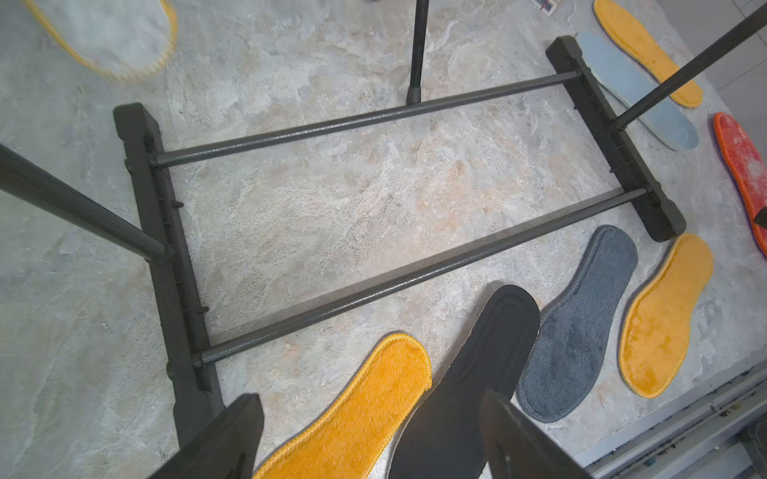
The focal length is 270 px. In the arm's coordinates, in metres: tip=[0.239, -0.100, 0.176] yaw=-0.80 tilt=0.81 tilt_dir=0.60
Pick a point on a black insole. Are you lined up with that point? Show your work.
Black insole: pixel (440, 440)
Spot straight below the gripper: (341, 368)
Error right in the picture ~ 0.093 m
Error up in the picture ~ -0.059 m
Picture right, in the arm's axes = (cos(yaw), sin(yaw)) = (cos(-0.80), sin(-0.80)) = (0.697, -0.717)
Picture up, in the arm's axes = (-sin(yaw), cos(yaw)) = (0.717, 0.697)
Move = error right * picture right + error up * picture up = 0.093 * (0.697, -0.717) + (-0.059) * (0.717, 0.697) = (0.023, -0.108) m
Target = tip + move = (0.239, -0.100) + (0.023, -0.108) = (0.262, -0.208) m
Distance to move = sqrt(0.023**2 + (-0.108)**2) = 0.110 m
Lined up (within 0.02 m)? 0.110 >= 0.02, so no
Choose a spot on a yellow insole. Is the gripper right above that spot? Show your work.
Yellow insole: pixel (656, 325)
Spot straight below the gripper: (341, 368)
Error right in the picture ~ 0.380 m
Error up in the picture ~ 0.039 m
Picture right, in the arm's axes = (cos(yaw), sin(yaw)) = (cos(-0.80), sin(-0.80)) = (0.697, -0.717)
Picture up, in the arm's axes = (-sin(yaw), cos(yaw)) = (0.717, 0.697)
Move = error right * picture right + error up * picture up = 0.380 * (0.697, -0.717) + 0.039 * (0.717, 0.697) = (0.293, -0.245) m
Target = tip + move = (0.239, -0.100) + (0.293, -0.245) = (0.532, -0.345) m
Distance to move = sqrt(0.293**2 + (-0.245)**2) = 0.382 m
Lined up (within 0.02 m)? 0.382 >= 0.02, so no
